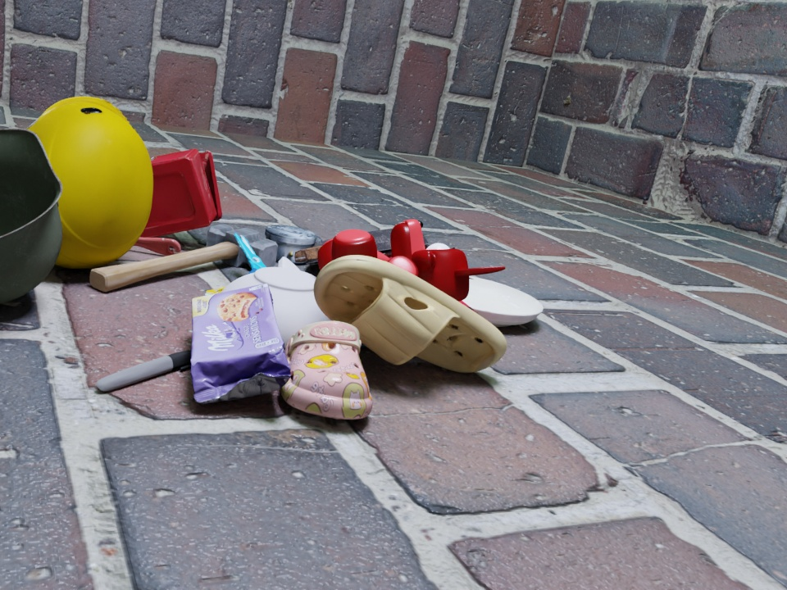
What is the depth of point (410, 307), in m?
0.811
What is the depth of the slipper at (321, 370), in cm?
79.9
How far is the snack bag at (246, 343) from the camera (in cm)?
79.9
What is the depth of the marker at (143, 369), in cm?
77.0
